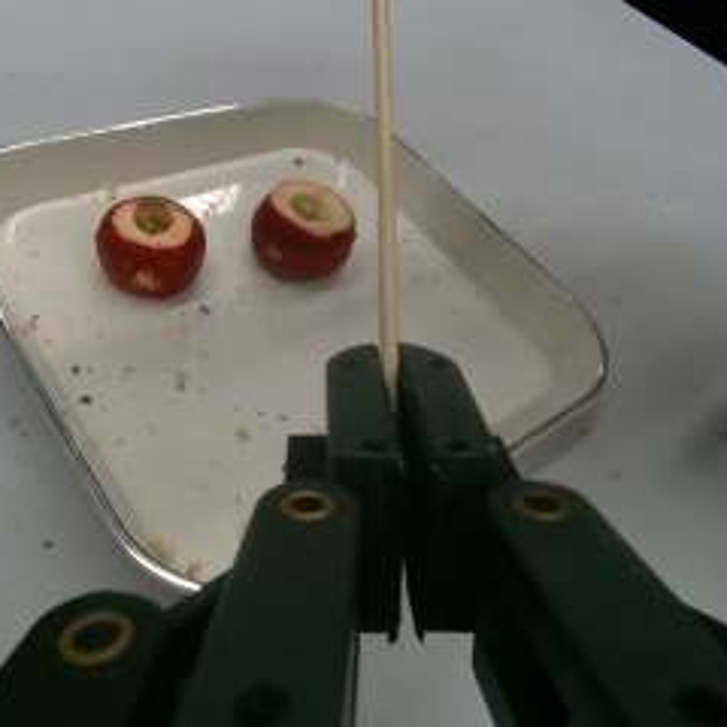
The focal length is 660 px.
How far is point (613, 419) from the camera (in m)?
0.20
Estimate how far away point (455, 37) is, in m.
0.36
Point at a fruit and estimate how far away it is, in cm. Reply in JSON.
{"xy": [301, 219], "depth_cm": 19.0}
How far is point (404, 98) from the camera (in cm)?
30.1
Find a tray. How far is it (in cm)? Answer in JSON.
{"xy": [177, 380], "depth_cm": 16.9}
